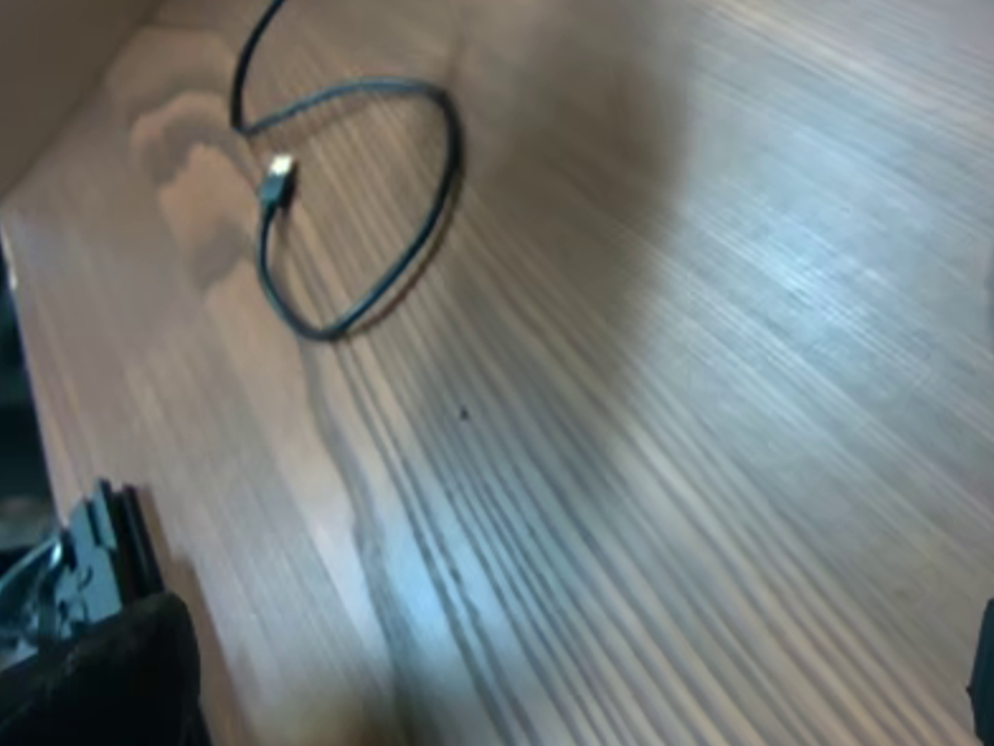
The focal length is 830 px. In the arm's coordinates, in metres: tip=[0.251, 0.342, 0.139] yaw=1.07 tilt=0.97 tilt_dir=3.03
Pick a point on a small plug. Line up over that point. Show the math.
Small plug: at (277, 191)
Where the gripper would land: (876, 689)
Error right in the picture ~ -0.280 m
Error up in the picture ~ 0.248 m
Picture right, in the arm's axes = (cos(yaw), sin(yaw)) = (cos(1.07), sin(1.07)) = (0.480, 0.877)
Picture up, in the arm's axes = (-sin(yaw), cos(yaw)) = (-0.877, 0.480)
Move = error right * picture right + error up * picture up = -0.280 * (0.480, 0.877) + 0.248 * (-0.877, 0.480) = (-0.352, -0.127) m
Target = tip + move = (0.251, 0.342) + (-0.352, -0.127) = (-0.101, 0.215) m
Distance to move = sqrt((-0.352)**2 + (-0.127)**2) = 0.374 m
Lined up before moving (within 0.02 m)? 0.374 >= 0.02, so no
